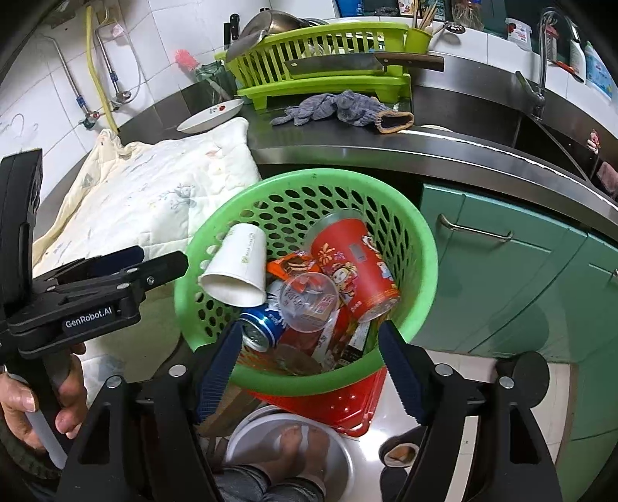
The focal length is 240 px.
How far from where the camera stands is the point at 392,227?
26.6cm

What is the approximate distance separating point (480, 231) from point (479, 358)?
724 millimetres

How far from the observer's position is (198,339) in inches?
7.28

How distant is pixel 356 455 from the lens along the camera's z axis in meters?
0.610

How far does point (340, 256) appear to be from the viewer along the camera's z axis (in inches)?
10.03

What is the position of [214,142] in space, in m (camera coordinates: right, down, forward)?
(-0.155, -0.199, 0.335)

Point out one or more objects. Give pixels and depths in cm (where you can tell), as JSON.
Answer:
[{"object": "clear plastic cup", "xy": [308, 301]}, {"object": "white basin", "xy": [342, 458]}, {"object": "red bin", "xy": [336, 409], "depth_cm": 34.4}]

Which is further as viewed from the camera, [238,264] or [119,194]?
[119,194]

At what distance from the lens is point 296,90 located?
1.361ft

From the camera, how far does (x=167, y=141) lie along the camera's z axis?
1.544 ft

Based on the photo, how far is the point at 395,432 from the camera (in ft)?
2.086

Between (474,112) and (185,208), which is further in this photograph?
(474,112)

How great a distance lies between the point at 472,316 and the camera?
0.478 m

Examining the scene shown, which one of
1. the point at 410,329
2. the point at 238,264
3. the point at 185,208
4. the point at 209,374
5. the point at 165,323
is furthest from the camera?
the point at 185,208

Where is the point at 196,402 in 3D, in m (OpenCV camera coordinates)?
(-0.036, 0.046, 0.061)

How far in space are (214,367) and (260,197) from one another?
268 mm

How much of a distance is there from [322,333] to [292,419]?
1.336 feet

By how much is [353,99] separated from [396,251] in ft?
0.784
